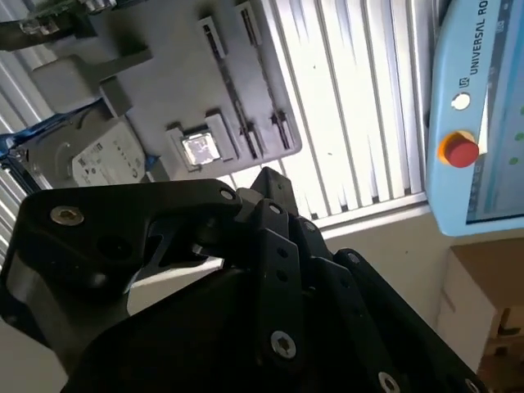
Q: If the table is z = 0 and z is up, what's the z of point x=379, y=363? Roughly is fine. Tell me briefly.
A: Measured up from the table, point x=379, y=363 is at 12 inches.
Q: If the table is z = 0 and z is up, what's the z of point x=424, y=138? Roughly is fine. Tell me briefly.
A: Point x=424, y=138 is 0 inches above the table.
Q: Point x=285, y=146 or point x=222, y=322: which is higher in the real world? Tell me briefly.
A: Of point x=285, y=146 and point x=222, y=322, point x=222, y=322 is higher.
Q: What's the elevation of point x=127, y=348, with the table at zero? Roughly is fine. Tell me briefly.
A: Measured up from the table, point x=127, y=348 is at 12 inches.
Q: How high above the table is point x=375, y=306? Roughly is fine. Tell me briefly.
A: Relative to the table, the height of point x=375, y=306 is 11 inches.
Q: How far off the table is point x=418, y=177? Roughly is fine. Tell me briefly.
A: Relative to the table, the height of point x=418, y=177 is 0 inches.
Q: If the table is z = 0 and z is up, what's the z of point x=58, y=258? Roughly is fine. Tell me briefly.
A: Point x=58, y=258 is 12 inches above the table.
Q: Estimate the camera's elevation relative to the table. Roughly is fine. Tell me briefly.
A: The lens's height over the table is 14 inches.
